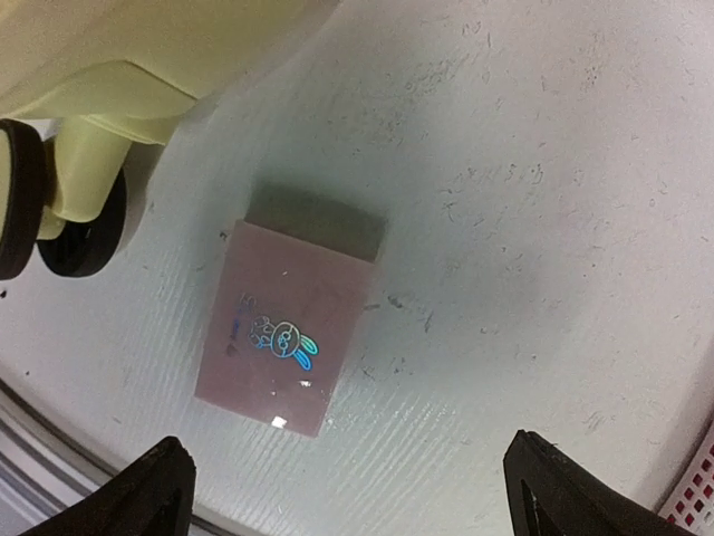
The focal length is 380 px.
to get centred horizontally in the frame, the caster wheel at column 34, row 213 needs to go right.
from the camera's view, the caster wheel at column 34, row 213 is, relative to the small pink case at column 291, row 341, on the left.
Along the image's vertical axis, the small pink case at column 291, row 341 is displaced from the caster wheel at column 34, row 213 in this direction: down.
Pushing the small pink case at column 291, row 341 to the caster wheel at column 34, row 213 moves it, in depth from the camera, closer
